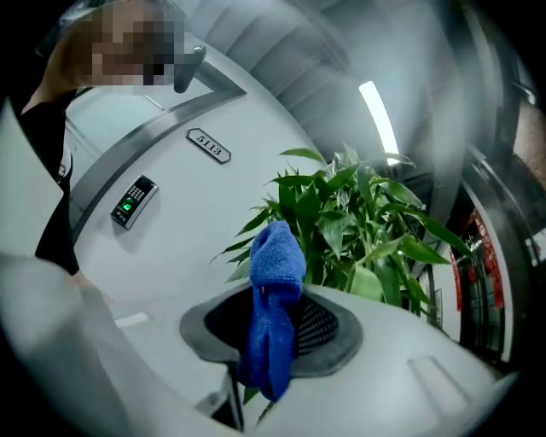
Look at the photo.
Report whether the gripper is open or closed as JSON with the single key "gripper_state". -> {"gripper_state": "closed"}
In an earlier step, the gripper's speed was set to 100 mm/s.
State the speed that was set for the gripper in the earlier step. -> The gripper's speed was set to 100 mm/s.
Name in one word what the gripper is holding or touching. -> Cloth
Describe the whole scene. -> A fisheye view shows a bunched blue cloth at a dark, textured part of the gripper, with a leafy green plant behind it. To the left are a pale wall or door with a small plate reading 5113, a keypad with a green light, and a person whose face is pixelated. A bright strip light hangs overhead, and red decorations are visible on the right.
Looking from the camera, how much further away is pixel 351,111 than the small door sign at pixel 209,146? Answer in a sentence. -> Behind the small door sign at pixel 209,146, at a greater camera distance, sits pixel 351,111, by 27.7 in.
